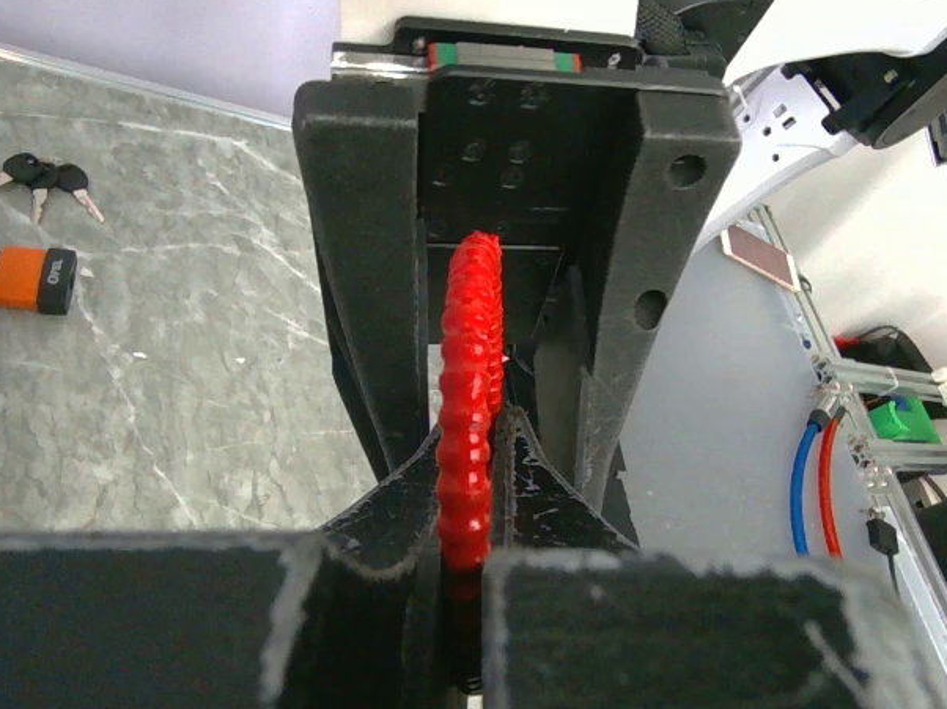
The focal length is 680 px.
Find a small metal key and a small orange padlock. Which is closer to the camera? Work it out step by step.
Small metal key: pixel (73, 181), depth ≈ 51.0 cm
Small orange padlock: pixel (32, 285), depth ≈ 44.1 cm
Depths: 44.1 < 51.0
Closer: small orange padlock
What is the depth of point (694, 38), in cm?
23.7
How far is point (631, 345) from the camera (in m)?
0.154
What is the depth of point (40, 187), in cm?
49.5
